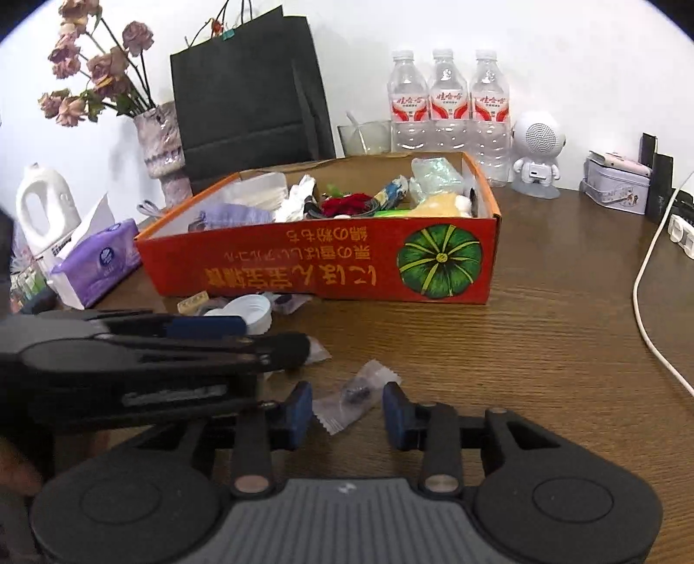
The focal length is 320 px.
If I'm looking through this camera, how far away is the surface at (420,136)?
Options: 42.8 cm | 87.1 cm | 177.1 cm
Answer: 42.8 cm
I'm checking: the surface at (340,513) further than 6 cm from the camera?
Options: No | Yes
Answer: No
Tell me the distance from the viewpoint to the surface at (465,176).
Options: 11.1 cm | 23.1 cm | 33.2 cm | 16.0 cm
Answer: 33.2 cm
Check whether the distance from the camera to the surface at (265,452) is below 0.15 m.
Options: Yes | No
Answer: Yes
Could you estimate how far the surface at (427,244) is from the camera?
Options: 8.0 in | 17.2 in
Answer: 8.0 in
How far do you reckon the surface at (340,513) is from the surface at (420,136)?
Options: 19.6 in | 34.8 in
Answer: 19.6 in
